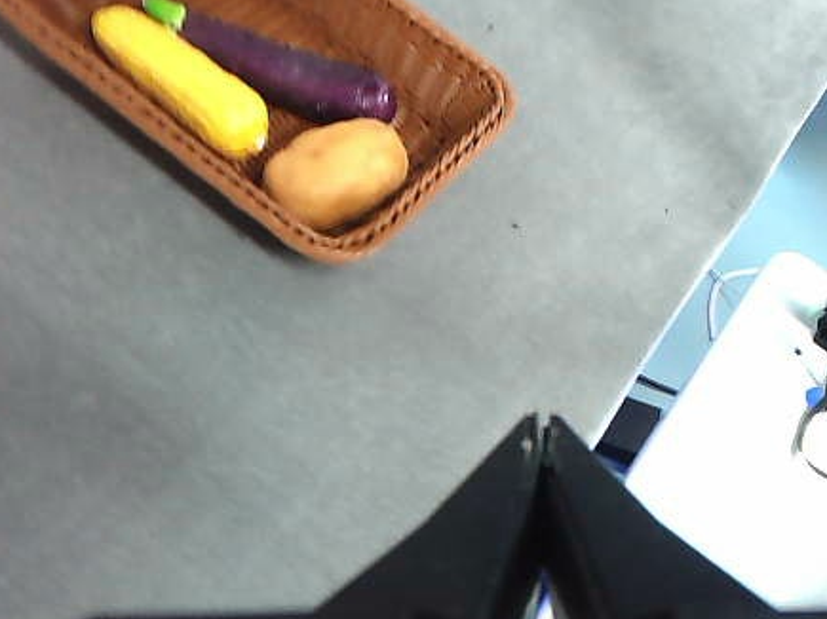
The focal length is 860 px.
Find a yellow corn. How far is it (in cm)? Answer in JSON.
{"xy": [179, 78], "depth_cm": 53.4}
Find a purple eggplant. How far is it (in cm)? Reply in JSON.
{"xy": [289, 71], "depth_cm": 57.6}
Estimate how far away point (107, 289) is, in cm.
50.1
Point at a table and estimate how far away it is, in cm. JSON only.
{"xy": [147, 424], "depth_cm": 47.2}
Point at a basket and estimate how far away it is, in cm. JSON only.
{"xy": [346, 8], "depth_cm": 60.5}
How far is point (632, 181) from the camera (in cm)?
65.7
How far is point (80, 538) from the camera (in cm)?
43.7
